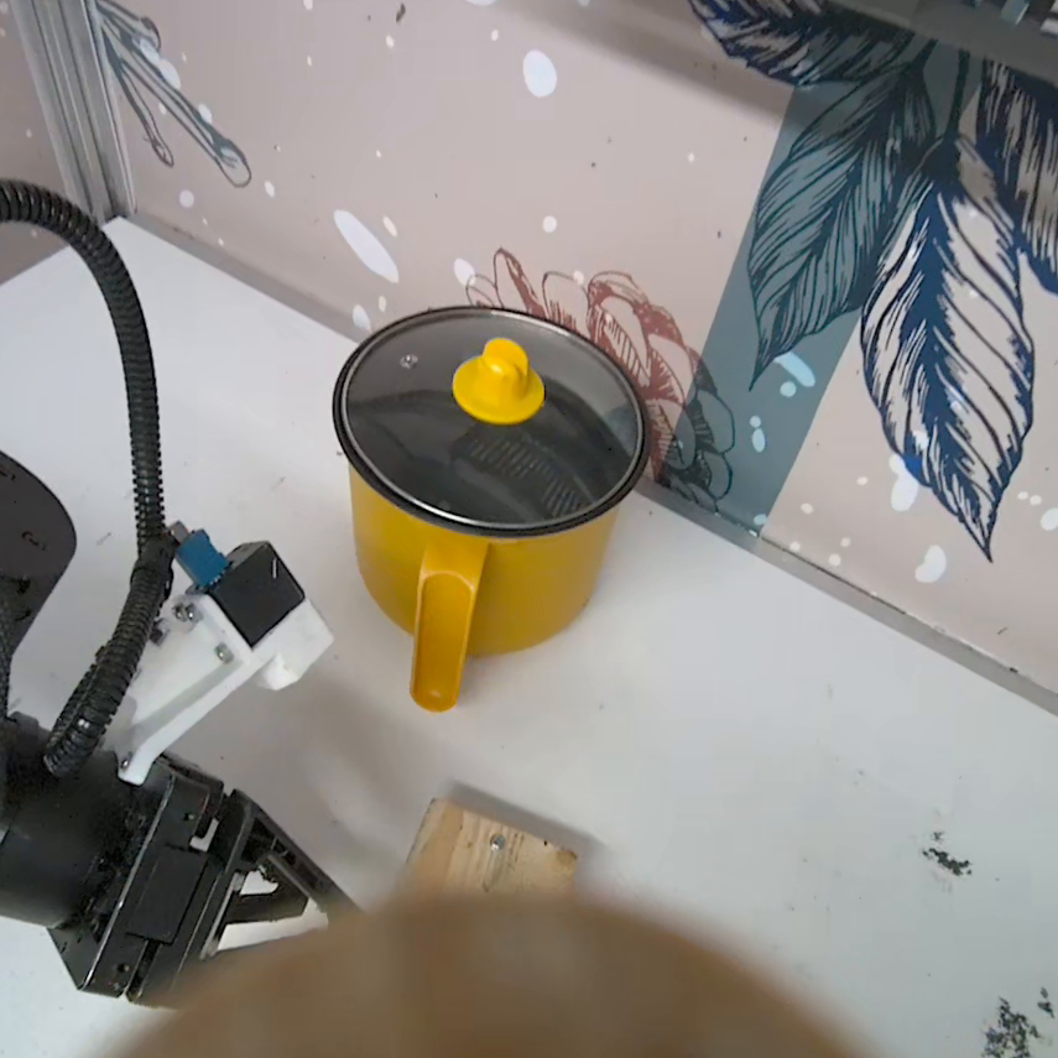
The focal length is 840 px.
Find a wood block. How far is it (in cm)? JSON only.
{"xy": [469, 853], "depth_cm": 41.0}
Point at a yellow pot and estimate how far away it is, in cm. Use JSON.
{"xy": [485, 413], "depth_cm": 43.8}
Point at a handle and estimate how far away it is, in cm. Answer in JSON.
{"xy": [453, 553], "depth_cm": 40.8}
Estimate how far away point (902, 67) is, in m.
0.422
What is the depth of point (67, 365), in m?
0.615
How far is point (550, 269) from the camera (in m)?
0.592
